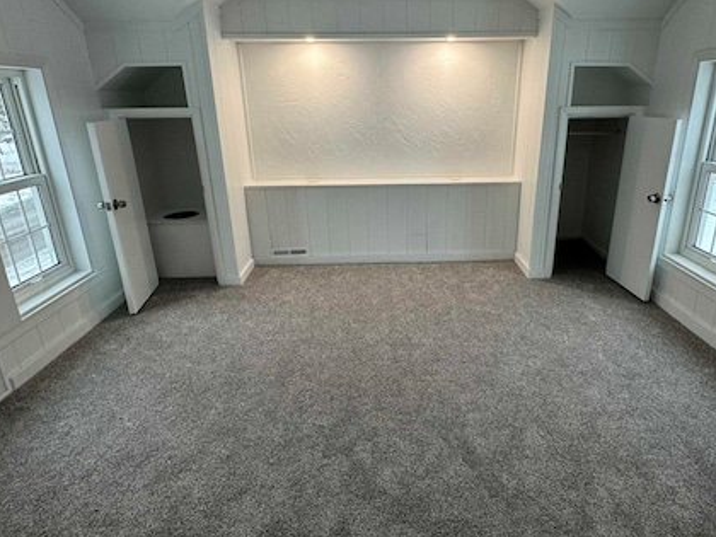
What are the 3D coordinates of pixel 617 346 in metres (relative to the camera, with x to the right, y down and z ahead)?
(1.69, 0.50, 2.67)

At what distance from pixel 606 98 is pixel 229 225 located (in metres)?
3.52

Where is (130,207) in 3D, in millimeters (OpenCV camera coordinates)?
(-1712, -492, 3516)

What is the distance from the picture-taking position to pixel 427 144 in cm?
395

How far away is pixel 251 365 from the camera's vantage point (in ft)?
9.16

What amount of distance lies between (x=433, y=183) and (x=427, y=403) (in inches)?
85.9

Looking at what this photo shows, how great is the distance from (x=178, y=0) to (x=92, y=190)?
4.78 feet

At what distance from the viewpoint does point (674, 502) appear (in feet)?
5.50

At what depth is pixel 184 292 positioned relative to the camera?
12.6 ft

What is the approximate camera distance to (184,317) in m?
3.41

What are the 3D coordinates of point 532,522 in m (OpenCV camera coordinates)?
(0.68, 0.97, 1.67)

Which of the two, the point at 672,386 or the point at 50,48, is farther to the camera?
the point at 50,48

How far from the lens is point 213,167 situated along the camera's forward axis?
3546 millimetres

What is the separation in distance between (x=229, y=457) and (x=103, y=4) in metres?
2.99

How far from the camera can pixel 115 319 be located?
3452 millimetres

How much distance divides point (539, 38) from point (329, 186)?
2.16m

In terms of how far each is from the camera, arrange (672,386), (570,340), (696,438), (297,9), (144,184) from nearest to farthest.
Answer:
(696,438)
(672,386)
(570,340)
(297,9)
(144,184)

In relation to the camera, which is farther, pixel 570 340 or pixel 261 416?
pixel 570 340

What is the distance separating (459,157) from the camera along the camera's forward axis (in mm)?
3979

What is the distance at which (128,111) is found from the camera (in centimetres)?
342

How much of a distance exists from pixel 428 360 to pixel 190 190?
2.99m

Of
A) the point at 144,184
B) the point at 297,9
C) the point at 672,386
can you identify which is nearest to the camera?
the point at 672,386

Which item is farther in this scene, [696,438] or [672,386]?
[672,386]
